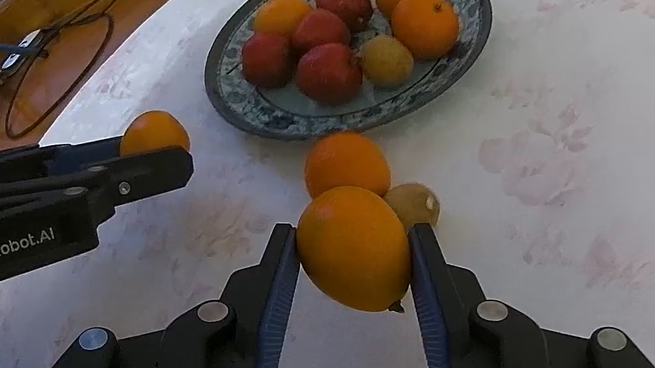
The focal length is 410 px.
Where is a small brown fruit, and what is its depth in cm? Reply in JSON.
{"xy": [414, 201], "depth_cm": 15.1}
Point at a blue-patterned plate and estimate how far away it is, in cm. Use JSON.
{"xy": [283, 115], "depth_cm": 21.5}
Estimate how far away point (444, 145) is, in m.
0.186
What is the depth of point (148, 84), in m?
0.286
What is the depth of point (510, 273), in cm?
14.1
